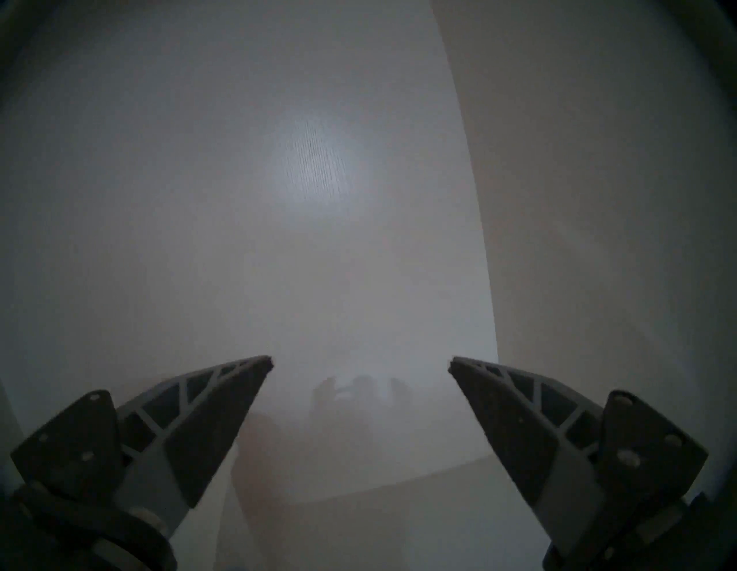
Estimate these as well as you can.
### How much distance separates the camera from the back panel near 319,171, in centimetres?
Estimated at 36.6 centimetres.

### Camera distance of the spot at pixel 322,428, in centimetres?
Roughly 40.9 centimetres from the viewpoint.

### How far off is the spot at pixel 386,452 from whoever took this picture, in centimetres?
The spot at pixel 386,452 sits about 42.4 centimetres away.

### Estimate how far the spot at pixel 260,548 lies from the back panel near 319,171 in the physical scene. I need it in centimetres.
approx 54.5 centimetres

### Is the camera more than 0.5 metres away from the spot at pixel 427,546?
No.

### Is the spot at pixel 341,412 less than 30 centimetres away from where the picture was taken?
No.

